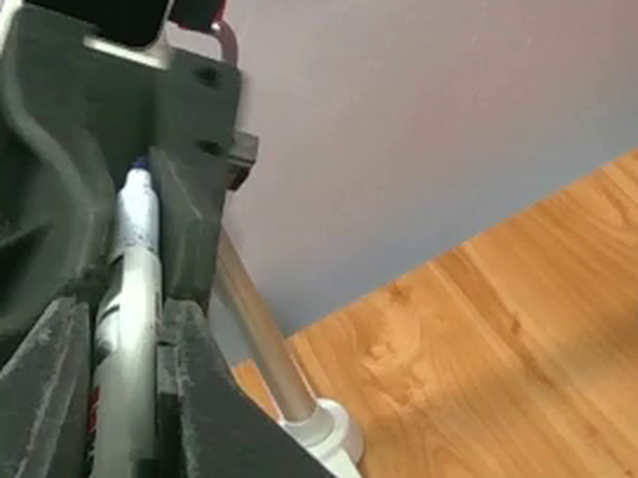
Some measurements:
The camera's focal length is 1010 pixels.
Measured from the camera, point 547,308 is 29.3 inches away.
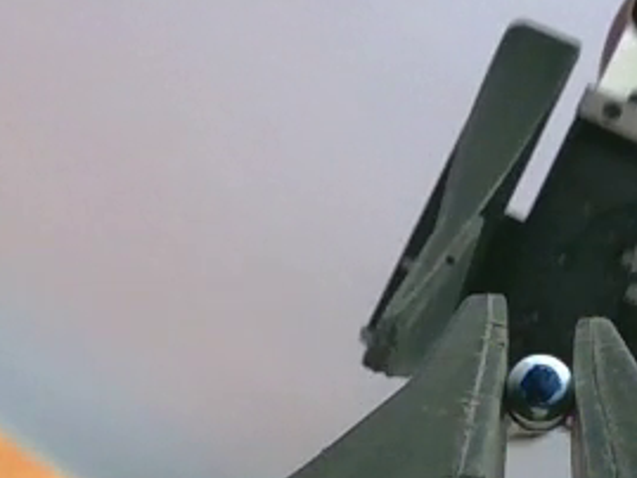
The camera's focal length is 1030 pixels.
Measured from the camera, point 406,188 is 31.6 inches away.
